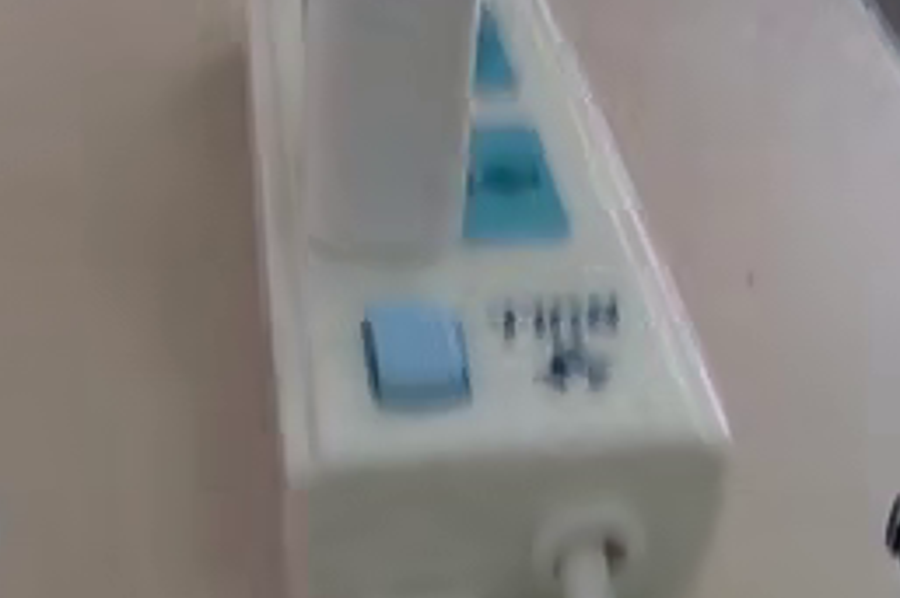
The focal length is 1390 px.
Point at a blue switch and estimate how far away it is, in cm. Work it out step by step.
Position in the image: (407, 347)
Opposite edges: (364, 361), (465, 351)
Size in the image = √((465 − 364)² + (361 − 351)²) = 101 px
Actual size ≈ 1.3 cm
Depth = focal length × actual size / size in the image = 1390 × 1.3 / 101 = 17.9 cm
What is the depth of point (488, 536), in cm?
17.8
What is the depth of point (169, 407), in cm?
22.2
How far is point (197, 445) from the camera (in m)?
0.216
